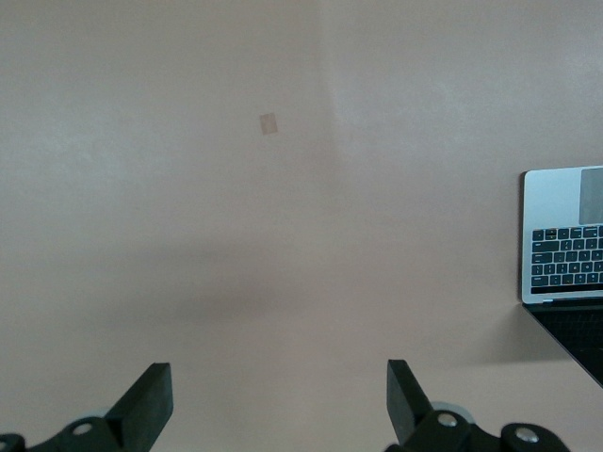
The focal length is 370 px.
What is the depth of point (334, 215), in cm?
57.1
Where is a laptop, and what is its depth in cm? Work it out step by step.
Pixel: (562, 244)
Edges: (562, 169), (562, 345)
Size in pixels = 345 − 169 = 176 px
True size ≈ 25.5 cm
Distance from the camera = focal length × true size ÷ size in pixels = 370 × 25.5 ÷ 176 = 53.6 cm
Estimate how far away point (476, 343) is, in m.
0.59
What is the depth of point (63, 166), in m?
0.58
